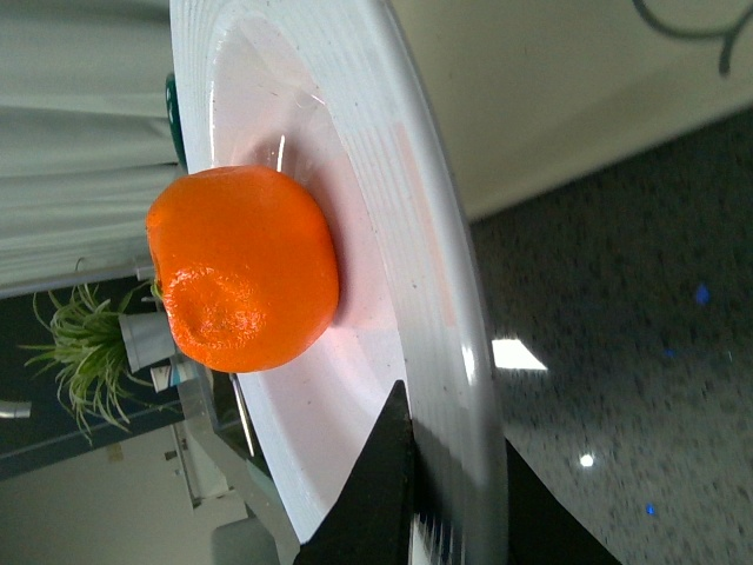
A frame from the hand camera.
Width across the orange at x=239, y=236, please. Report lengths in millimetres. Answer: 55 millimetres
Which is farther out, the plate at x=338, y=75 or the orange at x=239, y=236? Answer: the orange
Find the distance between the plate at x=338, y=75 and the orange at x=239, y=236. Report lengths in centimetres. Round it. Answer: 8 centimetres
